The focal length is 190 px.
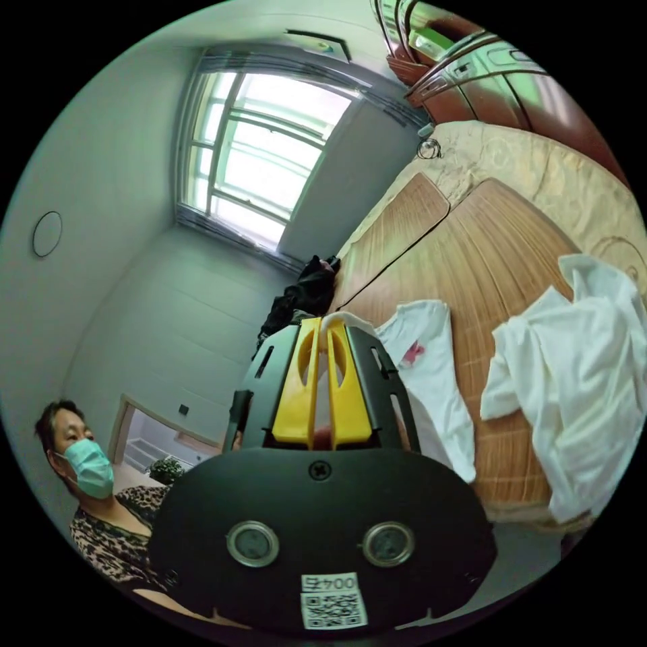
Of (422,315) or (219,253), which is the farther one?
(219,253)

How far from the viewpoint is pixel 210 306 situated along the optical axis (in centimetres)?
230.1

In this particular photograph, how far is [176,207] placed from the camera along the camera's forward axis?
83.40 inches

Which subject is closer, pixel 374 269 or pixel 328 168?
pixel 374 269

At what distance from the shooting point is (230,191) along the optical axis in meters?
2.139

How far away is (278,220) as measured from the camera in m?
2.378

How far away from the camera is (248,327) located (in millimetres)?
2458

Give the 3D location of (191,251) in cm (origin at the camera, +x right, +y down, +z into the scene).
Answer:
(-216.8, -124.5, 240.3)

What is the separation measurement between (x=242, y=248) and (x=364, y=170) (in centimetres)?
220.4

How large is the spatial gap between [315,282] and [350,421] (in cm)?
137.8

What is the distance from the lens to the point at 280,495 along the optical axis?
3.8 centimetres

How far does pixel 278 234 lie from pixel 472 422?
3098 millimetres

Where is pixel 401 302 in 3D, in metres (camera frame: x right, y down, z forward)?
(0.244, -0.085, 0.581)

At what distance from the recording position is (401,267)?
2.154 feet

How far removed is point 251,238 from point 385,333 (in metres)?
2.908

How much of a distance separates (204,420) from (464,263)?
2.573 meters

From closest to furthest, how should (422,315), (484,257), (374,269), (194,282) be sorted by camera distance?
(484,257)
(422,315)
(374,269)
(194,282)

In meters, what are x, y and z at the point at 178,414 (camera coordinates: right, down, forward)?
(-1.724, 0.996, 1.641)

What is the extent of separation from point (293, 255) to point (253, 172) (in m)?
1.387

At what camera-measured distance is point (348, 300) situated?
3.283 feet

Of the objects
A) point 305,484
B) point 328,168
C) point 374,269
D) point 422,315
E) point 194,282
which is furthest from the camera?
point 194,282

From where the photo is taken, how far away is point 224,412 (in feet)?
6.331

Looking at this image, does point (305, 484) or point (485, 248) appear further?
point (485, 248)
